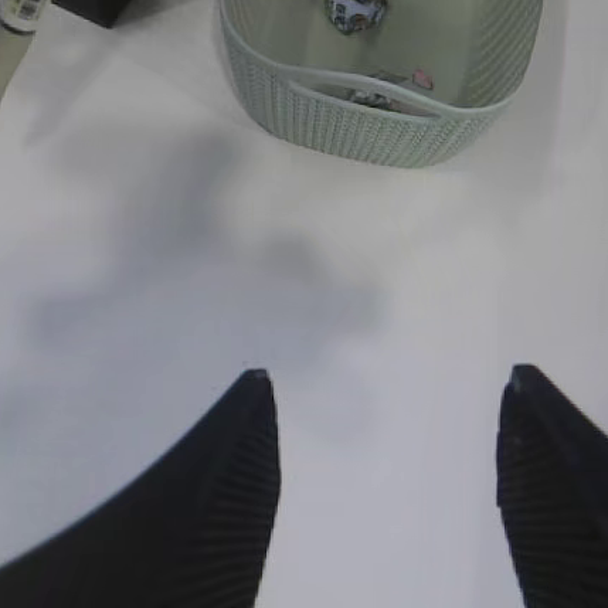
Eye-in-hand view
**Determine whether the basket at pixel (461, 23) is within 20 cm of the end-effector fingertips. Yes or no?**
No

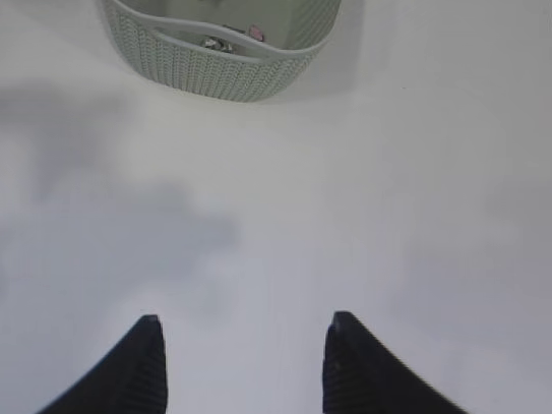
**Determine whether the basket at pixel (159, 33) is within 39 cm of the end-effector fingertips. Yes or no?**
Yes

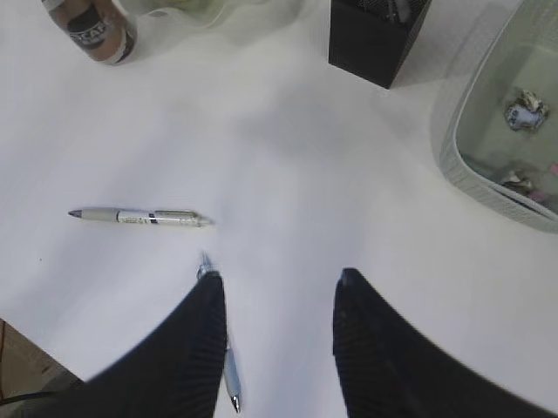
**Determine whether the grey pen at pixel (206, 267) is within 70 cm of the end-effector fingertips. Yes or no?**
Yes

